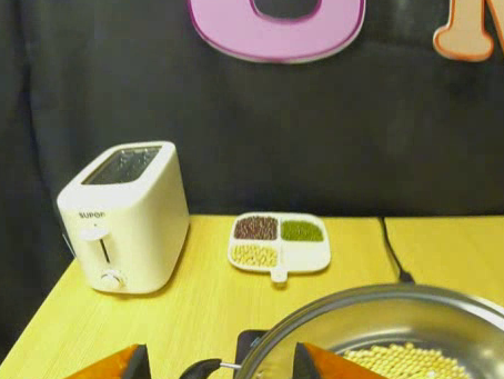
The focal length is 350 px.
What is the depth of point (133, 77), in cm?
55.0
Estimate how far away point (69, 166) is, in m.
0.643
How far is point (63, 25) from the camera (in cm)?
50.9
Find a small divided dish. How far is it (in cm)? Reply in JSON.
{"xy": [280, 247], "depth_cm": 53.6}
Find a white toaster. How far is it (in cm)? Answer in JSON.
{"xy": [122, 205], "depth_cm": 39.3}
